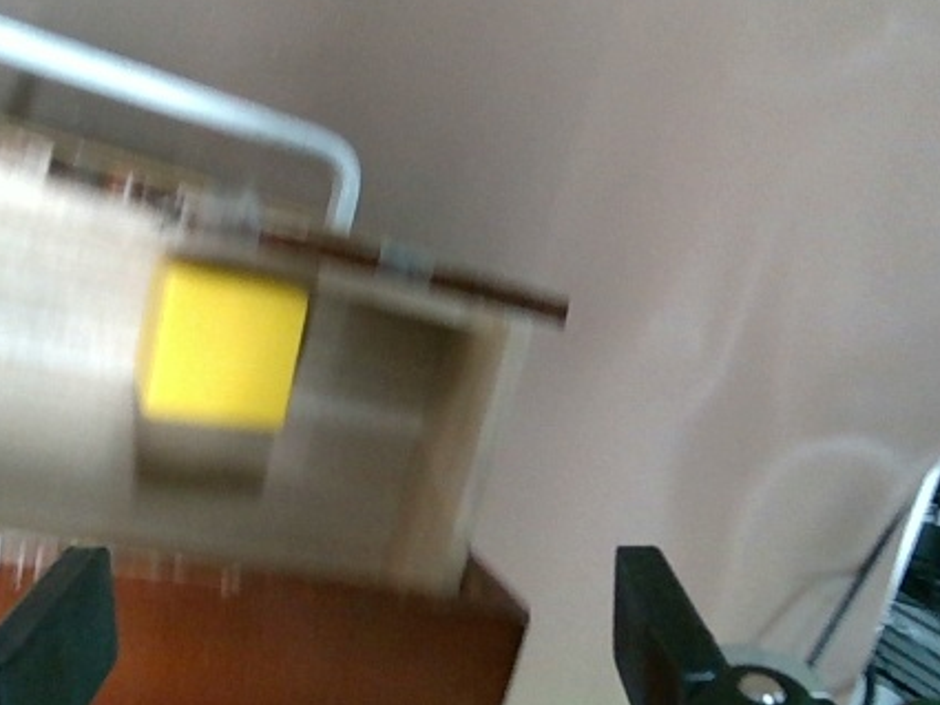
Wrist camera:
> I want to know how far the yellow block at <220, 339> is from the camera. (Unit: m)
0.292 m, roughly.
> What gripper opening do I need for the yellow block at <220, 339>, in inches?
2.1 in, roughly.
